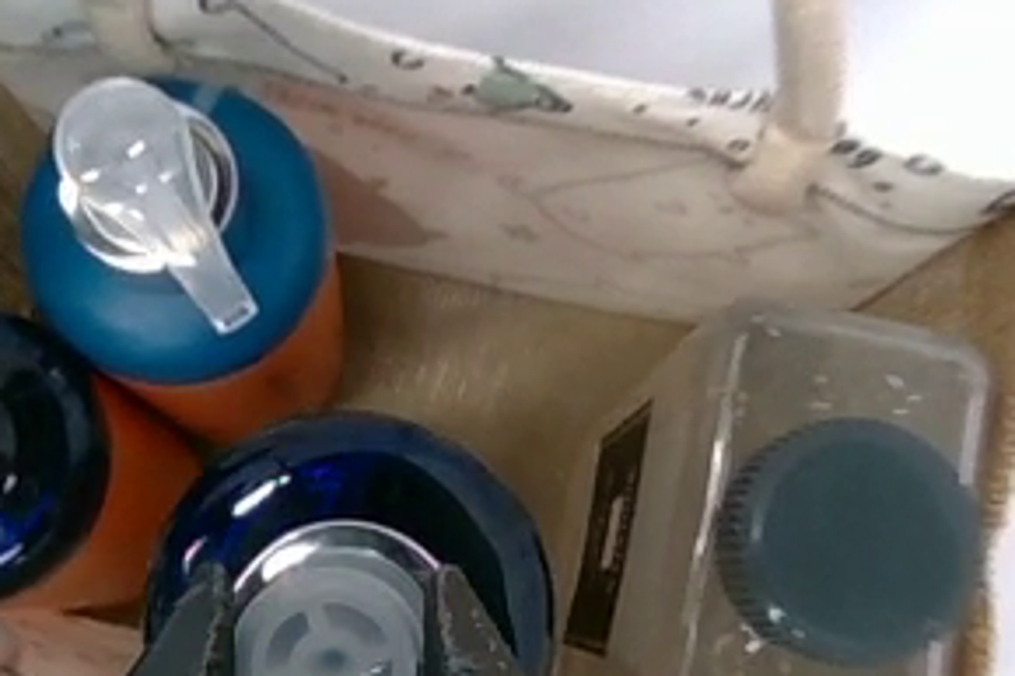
How far from the camera would you say the dark round cap is?
19.0cm
Would the dark round cap go between two walls 7cm apart? Reply YES or NO.
YES
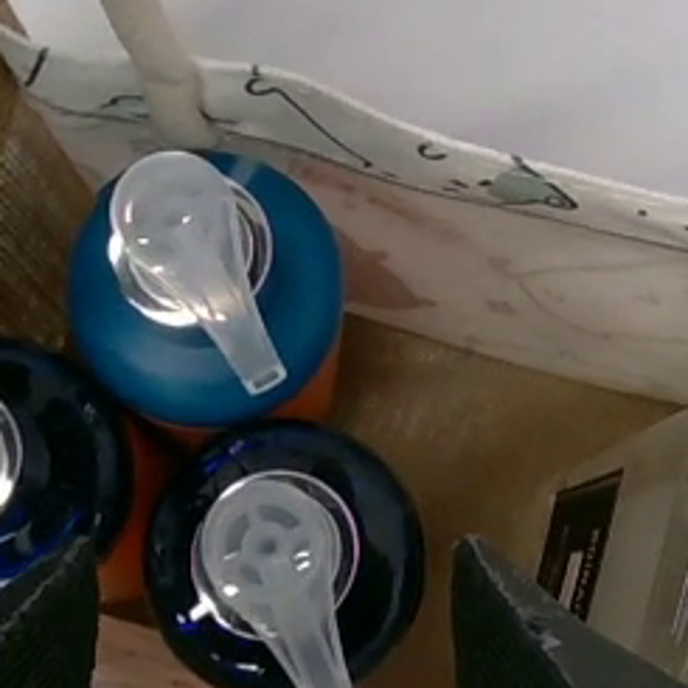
How far from the camera would you say the blue bottle at (206, 259) is?
17.0cm
Would the blue bottle at (206, 259) go between two walls 10cm apart? Reply YES or NO.
YES
